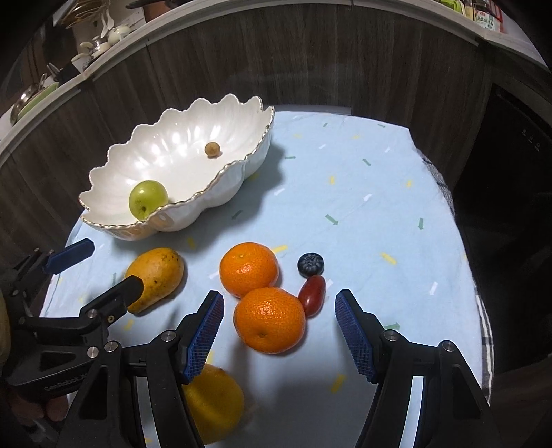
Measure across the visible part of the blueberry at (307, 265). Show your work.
Real span ≈ 2.1 cm
Opposite edges: (297, 268), (323, 261)
Span in pixels = √((323 - 297)² + (268 - 261)²) = 27 px
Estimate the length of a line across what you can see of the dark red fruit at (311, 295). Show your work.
Real span ≈ 1.9 cm
Opposite edges: (300, 289), (323, 301)
Span in pixels = √((323 - 300)² + (301 - 289)²) = 26 px
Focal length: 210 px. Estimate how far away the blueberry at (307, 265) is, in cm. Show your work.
Depth = focal length × real span / span in pixels = 210 × 2.1 / 27 = 16.3 cm
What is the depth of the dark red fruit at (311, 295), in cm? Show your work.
Depth = focal length × real span / span in pixels = 210 × 1.9 / 26 = 15.3 cm
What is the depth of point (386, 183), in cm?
22.2
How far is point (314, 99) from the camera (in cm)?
48.7
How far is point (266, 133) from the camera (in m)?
0.18
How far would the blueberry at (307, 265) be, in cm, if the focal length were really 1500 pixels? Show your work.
Depth = focal length × real span / span in pixels = 1500 × 2.1 / 27 = 116.7 cm
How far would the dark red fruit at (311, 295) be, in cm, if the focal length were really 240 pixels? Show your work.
Depth = focal length × real span / span in pixels = 240 × 1.9 / 26 = 17.5 cm
